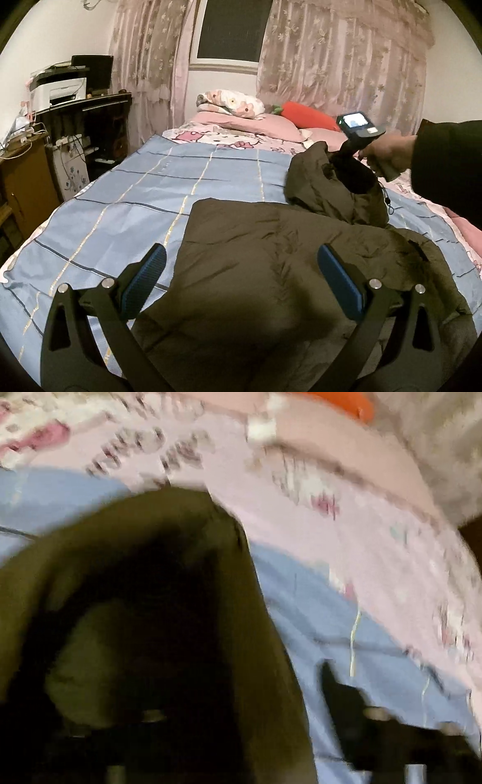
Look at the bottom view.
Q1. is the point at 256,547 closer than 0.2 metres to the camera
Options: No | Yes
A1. No

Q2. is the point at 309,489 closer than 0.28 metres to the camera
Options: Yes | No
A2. No

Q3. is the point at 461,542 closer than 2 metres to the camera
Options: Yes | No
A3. Yes

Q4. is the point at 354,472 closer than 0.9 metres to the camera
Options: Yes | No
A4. Yes

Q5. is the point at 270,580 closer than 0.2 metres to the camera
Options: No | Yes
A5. No

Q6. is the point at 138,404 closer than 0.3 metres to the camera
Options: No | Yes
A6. No

